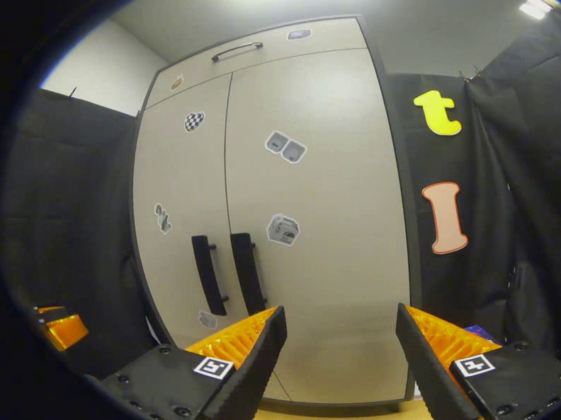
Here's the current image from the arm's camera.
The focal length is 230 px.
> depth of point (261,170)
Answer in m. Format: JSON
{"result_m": 0.329}
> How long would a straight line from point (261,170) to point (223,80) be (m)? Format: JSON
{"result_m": 0.239}
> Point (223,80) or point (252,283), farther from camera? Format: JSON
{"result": "point (223,80)"}
